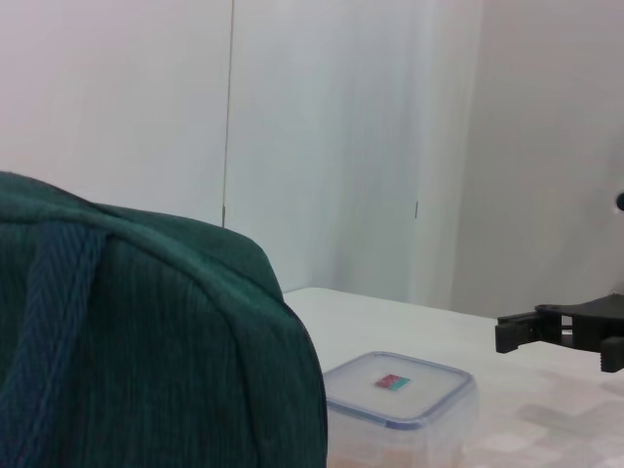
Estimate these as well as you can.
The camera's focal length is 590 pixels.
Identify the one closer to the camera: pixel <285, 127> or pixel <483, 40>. Pixel <285, 127>
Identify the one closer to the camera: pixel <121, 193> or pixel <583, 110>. Pixel <121, 193>
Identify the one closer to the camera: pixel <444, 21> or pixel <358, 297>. Pixel <358, 297>
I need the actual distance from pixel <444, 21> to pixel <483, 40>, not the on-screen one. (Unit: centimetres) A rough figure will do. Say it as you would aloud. Twenty-one centimetres
